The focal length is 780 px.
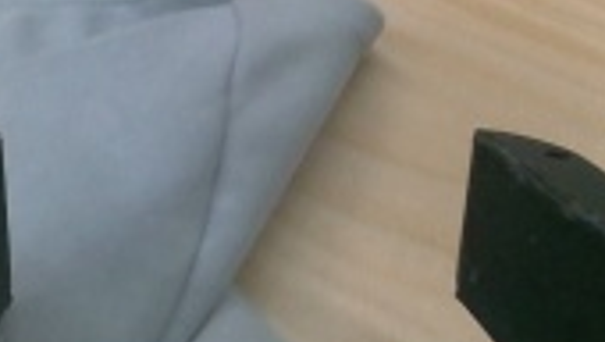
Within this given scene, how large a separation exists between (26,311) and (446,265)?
0.08 meters

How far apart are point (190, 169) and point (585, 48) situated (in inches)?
3.82

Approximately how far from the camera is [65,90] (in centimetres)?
15.2

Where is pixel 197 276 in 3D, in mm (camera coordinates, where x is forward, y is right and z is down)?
(125, -17, 17)

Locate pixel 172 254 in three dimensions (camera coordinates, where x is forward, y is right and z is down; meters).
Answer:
(0.124, -0.021, 0.013)

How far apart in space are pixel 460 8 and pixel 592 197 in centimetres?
10.9

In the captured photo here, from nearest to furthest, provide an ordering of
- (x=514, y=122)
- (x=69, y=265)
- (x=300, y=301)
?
(x=69, y=265), (x=300, y=301), (x=514, y=122)

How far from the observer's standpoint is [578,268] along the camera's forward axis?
0.275ft

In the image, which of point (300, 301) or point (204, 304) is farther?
point (300, 301)

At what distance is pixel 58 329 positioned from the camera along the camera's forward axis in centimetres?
11.0

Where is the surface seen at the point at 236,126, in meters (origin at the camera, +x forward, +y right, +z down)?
(0.146, -0.013, -0.008)

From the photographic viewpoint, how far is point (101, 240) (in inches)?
4.86

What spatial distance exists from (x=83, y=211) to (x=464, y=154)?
3.12 inches

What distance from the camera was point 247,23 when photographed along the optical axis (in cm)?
16.2

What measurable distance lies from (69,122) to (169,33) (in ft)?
0.10

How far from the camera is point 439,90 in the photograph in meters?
0.17

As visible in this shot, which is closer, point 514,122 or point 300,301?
point 300,301

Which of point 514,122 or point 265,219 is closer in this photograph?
point 265,219

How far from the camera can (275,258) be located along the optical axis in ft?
0.49

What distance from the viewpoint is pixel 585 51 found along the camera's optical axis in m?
0.18

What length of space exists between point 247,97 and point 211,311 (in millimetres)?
46

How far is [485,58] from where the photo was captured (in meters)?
0.18

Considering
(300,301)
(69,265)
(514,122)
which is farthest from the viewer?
(514,122)
